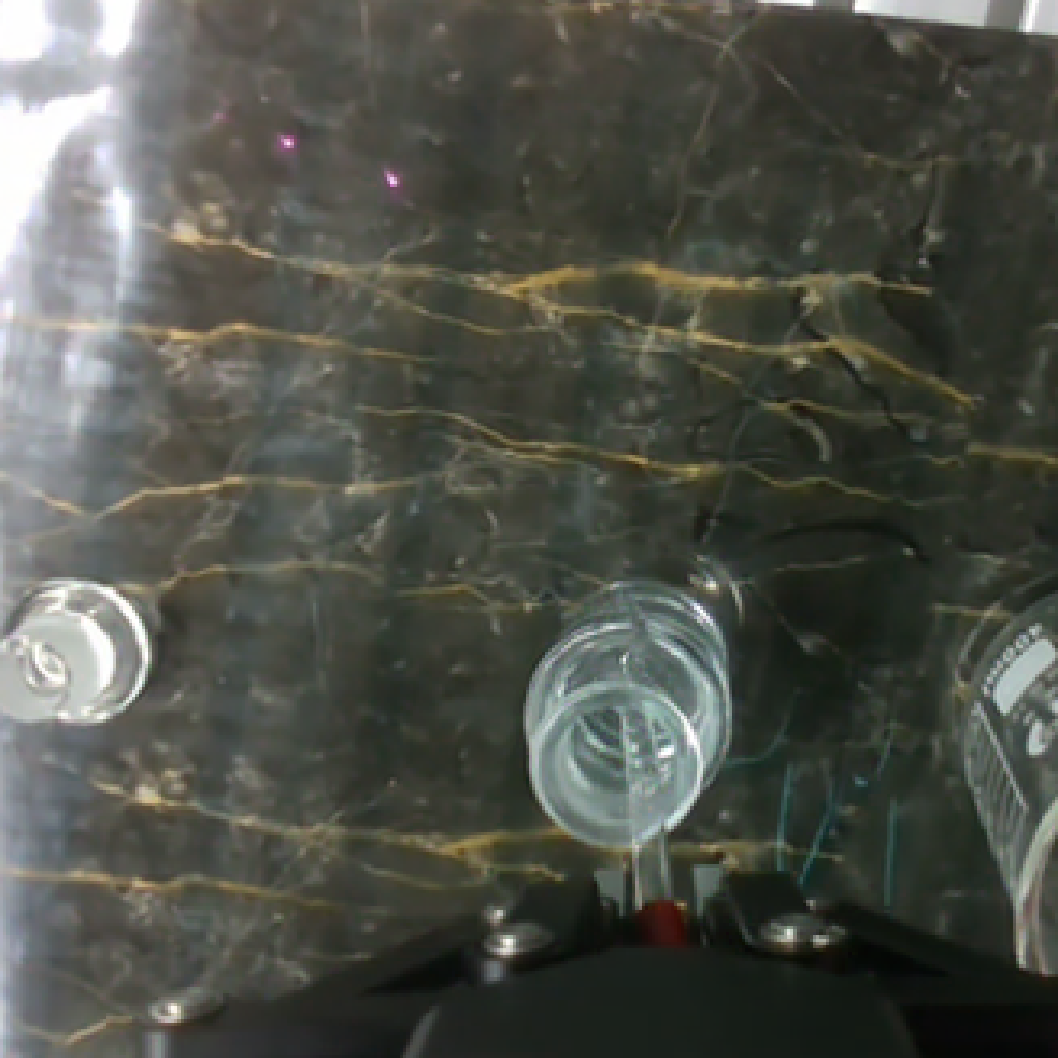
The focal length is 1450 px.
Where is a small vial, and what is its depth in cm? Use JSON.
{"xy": [69, 669], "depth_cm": 36.7}
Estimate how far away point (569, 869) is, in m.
0.381
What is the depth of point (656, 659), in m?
0.311
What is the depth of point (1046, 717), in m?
0.294
